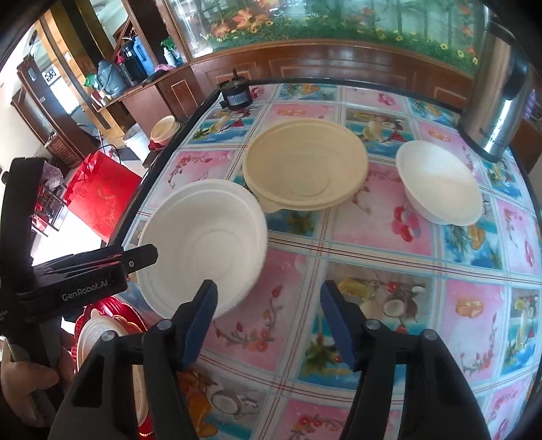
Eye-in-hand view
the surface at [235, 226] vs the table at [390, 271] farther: the surface at [235, 226]
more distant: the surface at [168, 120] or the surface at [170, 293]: the surface at [168, 120]
